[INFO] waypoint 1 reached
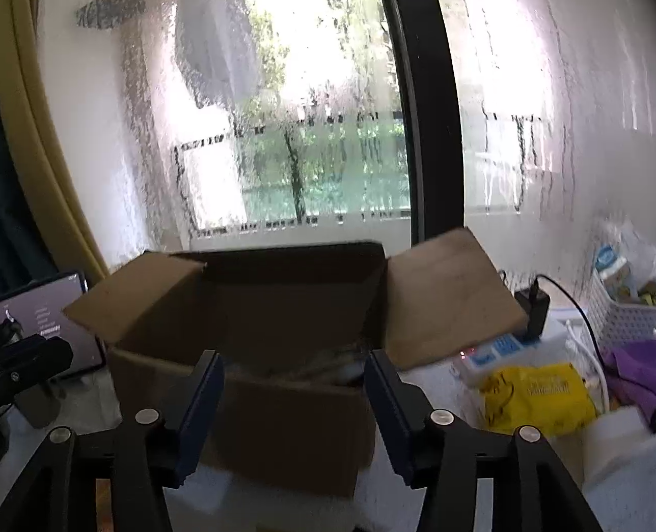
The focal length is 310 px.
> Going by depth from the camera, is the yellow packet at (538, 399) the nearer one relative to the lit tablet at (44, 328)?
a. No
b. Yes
b. Yes
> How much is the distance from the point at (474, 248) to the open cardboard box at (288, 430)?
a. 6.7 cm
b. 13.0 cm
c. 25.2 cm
c. 25.2 cm
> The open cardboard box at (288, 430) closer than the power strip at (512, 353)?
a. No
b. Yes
b. Yes
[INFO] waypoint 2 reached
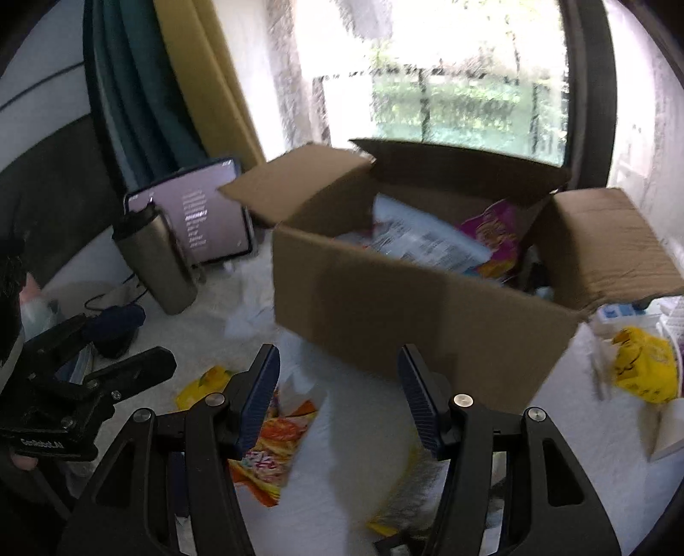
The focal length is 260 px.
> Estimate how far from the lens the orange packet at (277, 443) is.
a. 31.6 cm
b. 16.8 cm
b. 16.8 cm
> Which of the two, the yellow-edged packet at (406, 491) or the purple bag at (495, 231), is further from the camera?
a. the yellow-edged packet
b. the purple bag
b. the purple bag
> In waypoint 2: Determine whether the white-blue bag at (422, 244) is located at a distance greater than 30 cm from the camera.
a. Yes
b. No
b. No
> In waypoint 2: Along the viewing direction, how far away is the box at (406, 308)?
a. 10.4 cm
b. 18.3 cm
b. 18.3 cm
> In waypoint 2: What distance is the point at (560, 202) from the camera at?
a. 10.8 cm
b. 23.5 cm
b. 23.5 cm
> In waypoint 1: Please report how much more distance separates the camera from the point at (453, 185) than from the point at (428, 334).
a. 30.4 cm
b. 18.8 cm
b. 18.8 cm
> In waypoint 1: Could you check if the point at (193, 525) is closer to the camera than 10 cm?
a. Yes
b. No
b. No
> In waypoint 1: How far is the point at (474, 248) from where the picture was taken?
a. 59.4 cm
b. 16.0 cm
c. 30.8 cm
c. 30.8 cm
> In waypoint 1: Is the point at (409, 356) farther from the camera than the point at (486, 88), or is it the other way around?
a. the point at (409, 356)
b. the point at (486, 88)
b. the point at (486, 88)
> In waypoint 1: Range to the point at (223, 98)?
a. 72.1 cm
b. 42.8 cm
b. 42.8 cm
